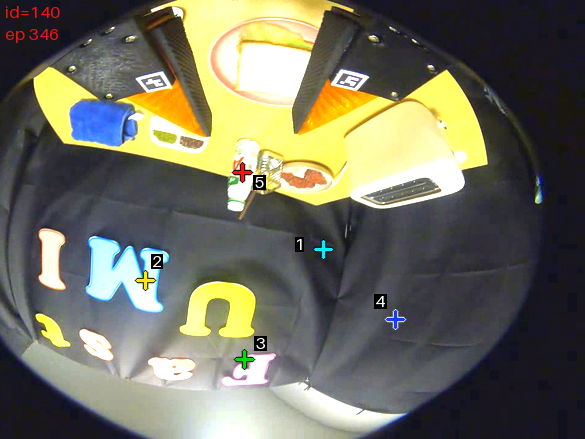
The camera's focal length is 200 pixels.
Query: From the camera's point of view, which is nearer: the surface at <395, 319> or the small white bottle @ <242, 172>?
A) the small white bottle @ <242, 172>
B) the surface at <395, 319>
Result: A) the small white bottle @ <242, 172>
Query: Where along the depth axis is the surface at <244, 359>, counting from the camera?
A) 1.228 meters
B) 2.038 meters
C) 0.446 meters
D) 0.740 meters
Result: D) 0.740 meters
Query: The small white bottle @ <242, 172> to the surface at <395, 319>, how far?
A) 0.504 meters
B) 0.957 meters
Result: B) 0.957 meters
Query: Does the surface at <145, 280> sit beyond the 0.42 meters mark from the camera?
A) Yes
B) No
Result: A) Yes
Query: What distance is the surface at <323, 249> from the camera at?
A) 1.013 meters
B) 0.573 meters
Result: A) 1.013 meters
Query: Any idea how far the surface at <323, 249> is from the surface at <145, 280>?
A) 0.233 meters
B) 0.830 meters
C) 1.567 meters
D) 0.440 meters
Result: B) 0.830 meters
